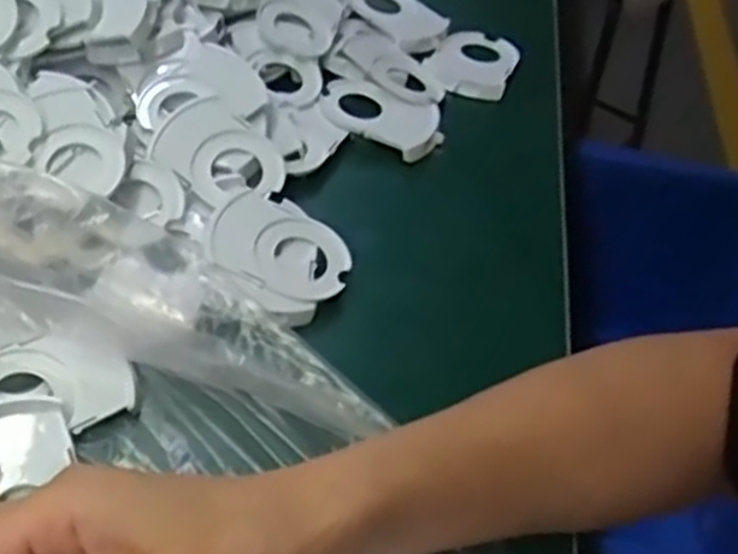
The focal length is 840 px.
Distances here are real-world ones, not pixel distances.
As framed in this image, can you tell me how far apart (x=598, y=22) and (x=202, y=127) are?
3.907 feet

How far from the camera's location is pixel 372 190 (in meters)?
0.505

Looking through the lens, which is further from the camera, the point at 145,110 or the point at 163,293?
the point at 145,110

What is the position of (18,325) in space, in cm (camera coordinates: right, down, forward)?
(-16.4, 2.3, 37.5)

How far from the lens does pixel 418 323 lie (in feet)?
1.468

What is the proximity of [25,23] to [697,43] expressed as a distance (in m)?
1.499

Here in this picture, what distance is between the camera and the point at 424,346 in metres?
0.442

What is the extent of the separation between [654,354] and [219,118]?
0.260 m

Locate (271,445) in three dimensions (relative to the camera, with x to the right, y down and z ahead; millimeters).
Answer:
(-45, 76, 376)

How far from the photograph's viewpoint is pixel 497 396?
13.75 inches

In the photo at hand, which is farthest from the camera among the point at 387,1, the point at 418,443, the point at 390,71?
the point at 387,1

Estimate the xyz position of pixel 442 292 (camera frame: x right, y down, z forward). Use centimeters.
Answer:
(3.8, 0.8, 46.2)

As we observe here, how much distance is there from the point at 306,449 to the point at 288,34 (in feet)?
0.990

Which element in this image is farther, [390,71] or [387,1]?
[387,1]

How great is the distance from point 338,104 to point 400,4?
132 mm

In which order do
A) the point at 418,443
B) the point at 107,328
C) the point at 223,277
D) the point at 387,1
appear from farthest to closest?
the point at 387,1 > the point at 223,277 > the point at 107,328 > the point at 418,443

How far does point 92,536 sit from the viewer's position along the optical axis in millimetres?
251

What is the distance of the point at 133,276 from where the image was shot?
1.318 feet

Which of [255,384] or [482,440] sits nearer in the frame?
[482,440]

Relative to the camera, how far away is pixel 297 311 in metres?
0.423

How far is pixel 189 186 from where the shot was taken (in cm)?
45.5

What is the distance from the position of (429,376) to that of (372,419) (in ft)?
0.182

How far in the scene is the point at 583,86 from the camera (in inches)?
65.07
